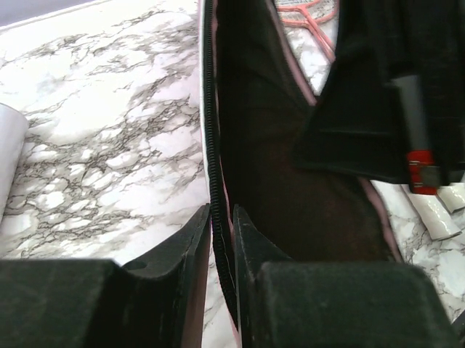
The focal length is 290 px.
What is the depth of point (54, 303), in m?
0.031
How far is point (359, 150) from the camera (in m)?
0.146
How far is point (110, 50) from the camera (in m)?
0.461
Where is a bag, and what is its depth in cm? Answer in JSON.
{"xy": [294, 157], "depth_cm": 18.4}
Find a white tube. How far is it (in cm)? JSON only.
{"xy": [437, 219], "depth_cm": 33.1}
